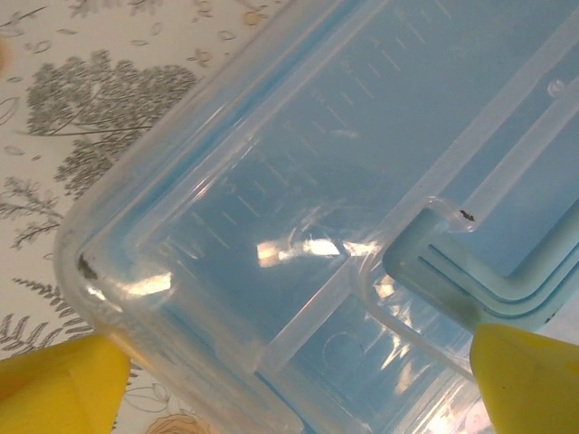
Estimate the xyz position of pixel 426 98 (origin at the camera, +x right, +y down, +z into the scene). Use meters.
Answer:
(0.084, -0.075, 0.220)

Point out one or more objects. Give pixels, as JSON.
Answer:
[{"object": "clear lid", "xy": [298, 181]}]

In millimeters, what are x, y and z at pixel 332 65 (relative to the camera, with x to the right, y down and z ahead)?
(24, -91, 210)

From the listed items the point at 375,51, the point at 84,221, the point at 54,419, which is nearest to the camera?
the point at 54,419

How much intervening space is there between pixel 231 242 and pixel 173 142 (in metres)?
0.065

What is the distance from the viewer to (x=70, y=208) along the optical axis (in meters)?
0.191

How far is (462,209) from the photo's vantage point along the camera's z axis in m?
0.219

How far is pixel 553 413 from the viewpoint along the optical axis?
0.065 metres

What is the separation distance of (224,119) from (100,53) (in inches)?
2.98

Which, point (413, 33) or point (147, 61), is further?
point (413, 33)

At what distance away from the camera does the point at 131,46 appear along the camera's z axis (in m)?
0.194

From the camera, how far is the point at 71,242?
18.8cm

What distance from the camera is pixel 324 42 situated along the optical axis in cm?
20.9

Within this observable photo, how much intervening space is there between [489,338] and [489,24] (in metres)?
0.230

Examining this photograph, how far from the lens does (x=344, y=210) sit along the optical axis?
8.30 inches

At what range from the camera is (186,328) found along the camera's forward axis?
194 millimetres

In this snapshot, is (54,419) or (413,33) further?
(413,33)

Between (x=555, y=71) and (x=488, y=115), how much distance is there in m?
0.060
